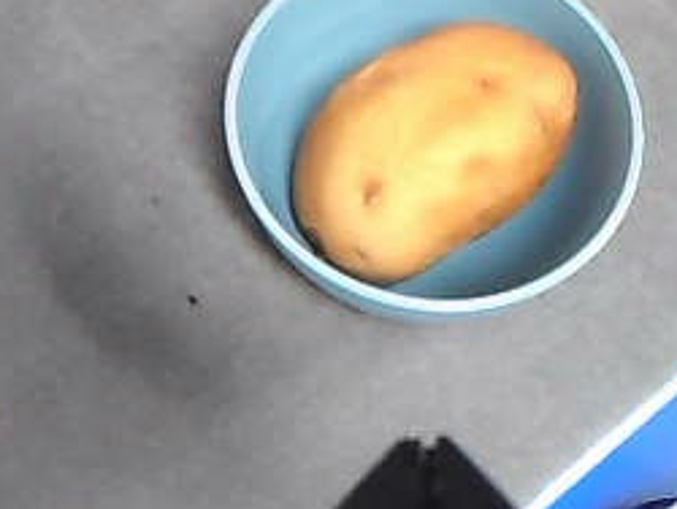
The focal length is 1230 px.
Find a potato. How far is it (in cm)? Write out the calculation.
Pixel: (437, 136)
Endpoints: (302, 223), (566, 62)
Apparent size = sqrt((566 - 302)**2 + (223 - 62)**2) = 309 px
Real size ~ 9.4 cm
Depth = focal length * real size / apparent size = 1230 * 9.4 / 309 = 37.4 cm
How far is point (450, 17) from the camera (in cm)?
39.5
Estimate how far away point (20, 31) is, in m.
0.410
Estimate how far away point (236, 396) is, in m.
0.368
